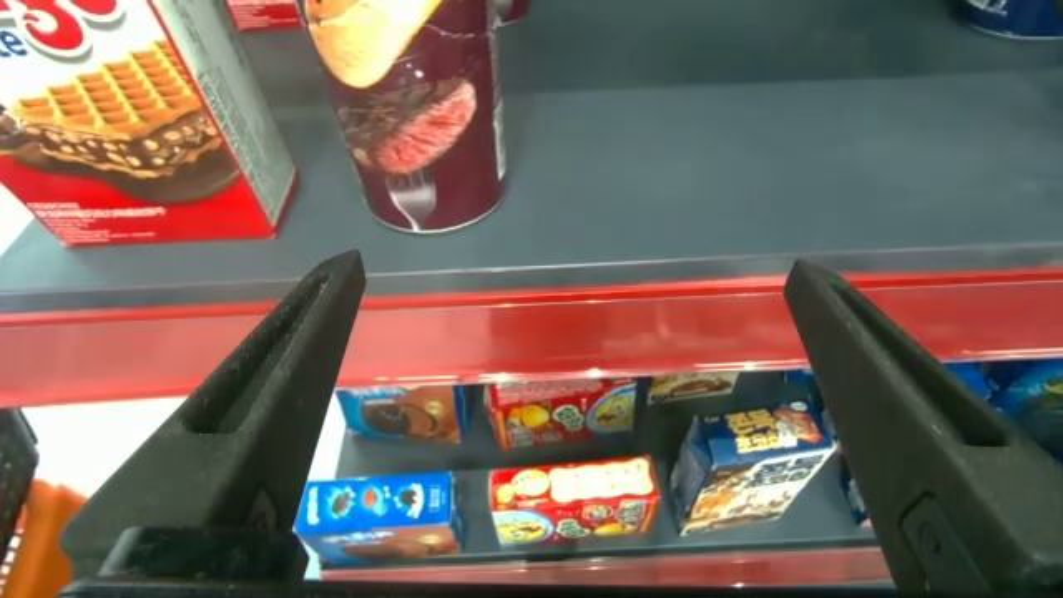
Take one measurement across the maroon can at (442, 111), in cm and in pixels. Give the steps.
Physical span ≈ 5.8 cm
Endpoints: (339, 118), (500, 108)
Span in the image = √((500 − 339)² + (118 − 108)²) = 161 px
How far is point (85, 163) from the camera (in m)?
0.194
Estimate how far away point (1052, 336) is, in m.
0.218
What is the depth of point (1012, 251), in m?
0.209
